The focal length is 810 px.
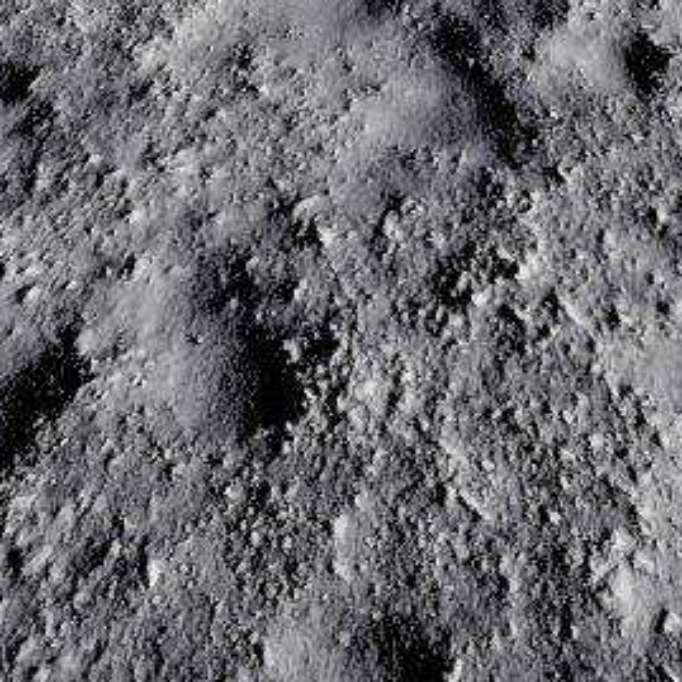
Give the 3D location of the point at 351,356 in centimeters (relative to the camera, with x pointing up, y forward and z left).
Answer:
(-4, 388, -5)

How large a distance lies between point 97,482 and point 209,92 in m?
2.52

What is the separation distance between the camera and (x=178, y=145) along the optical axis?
186 inches

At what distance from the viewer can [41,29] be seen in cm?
534

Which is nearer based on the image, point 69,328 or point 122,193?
point 69,328

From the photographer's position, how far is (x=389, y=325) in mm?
3968

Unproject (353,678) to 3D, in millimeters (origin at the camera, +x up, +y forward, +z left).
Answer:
(-1137, 3183, -56)

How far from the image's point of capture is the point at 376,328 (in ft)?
13.0

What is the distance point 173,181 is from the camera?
15.0 ft

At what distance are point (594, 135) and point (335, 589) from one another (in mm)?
2942

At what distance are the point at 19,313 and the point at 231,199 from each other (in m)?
1.21

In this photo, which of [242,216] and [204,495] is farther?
[242,216]

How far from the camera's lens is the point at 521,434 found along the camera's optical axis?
11.9 ft

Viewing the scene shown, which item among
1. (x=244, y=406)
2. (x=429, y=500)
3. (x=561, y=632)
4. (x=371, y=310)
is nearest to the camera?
(x=561, y=632)

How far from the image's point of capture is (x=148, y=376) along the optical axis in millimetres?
3894

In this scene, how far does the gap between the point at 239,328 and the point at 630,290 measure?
1.94 meters

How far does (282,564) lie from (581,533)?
46.3 inches

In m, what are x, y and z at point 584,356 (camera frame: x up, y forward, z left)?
(-0.05, 3.83, -1.14)

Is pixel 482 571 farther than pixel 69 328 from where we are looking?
No

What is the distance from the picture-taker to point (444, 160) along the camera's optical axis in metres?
4.59

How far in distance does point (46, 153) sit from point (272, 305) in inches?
70.3

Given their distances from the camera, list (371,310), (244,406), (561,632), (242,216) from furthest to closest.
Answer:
(242,216), (371,310), (244,406), (561,632)

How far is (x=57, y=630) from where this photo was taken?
11.0 ft
